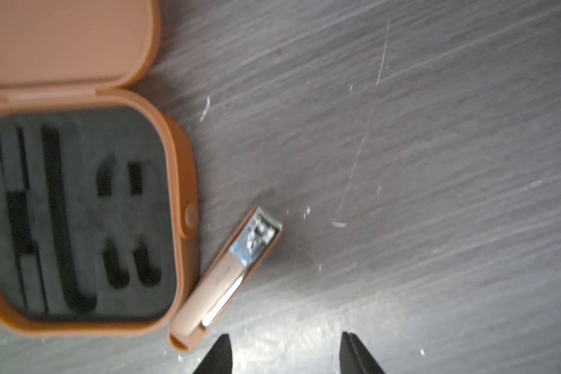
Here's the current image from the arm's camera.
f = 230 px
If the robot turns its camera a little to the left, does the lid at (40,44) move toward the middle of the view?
yes
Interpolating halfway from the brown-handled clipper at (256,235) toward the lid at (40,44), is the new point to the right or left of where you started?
left
